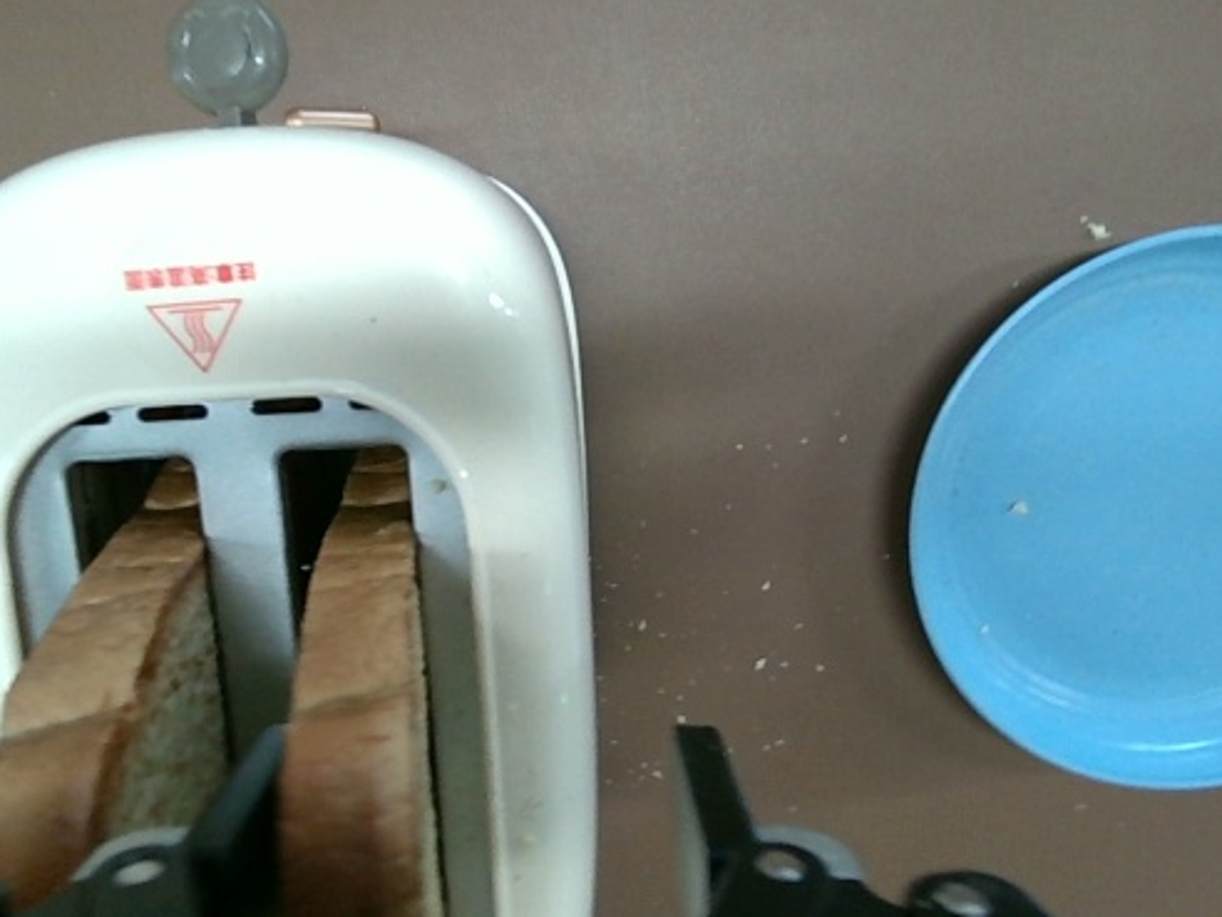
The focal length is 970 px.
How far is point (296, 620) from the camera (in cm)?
19.4
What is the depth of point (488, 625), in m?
0.186
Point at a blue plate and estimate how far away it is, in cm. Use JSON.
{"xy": [1123, 508], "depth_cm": 34.3}
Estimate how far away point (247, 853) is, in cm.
12.9
